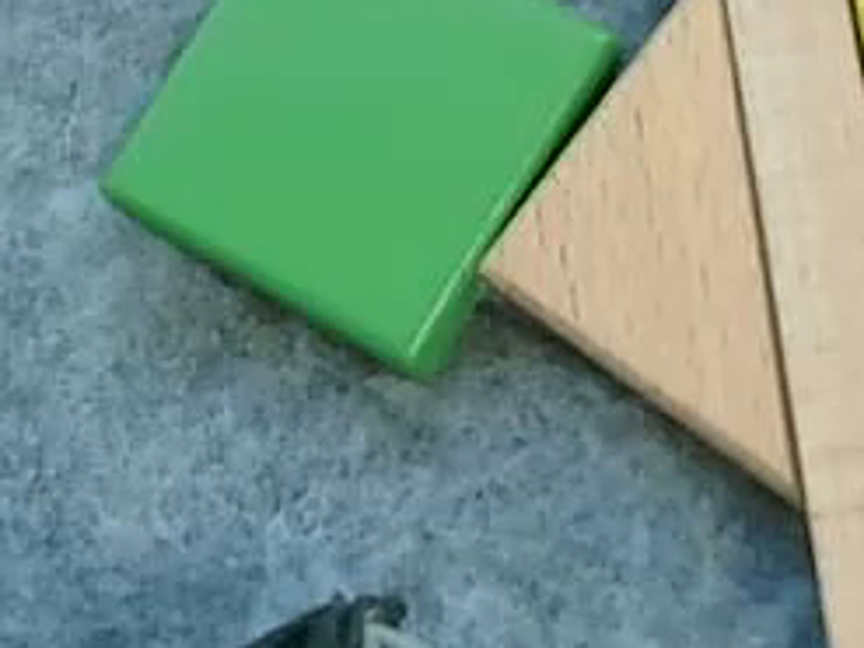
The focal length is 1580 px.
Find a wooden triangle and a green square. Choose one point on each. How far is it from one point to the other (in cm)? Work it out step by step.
Wooden triangle: at (669, 260), depth ~ 13.7 cm
Green square: at (365, 127), depth ~ 14.5 cm
Difference in the image plane ~ 3.0 cm
Depth difference = 14.5 - 13.7 = 0.8 cm
Total distance = sqrt(difference in the image plane**2 + depth difference**2) = sqrt(3.0**2 + 0.8**2) = 3.1 cm
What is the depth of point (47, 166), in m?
0.17
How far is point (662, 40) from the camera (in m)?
0.14
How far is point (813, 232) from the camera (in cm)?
13.4
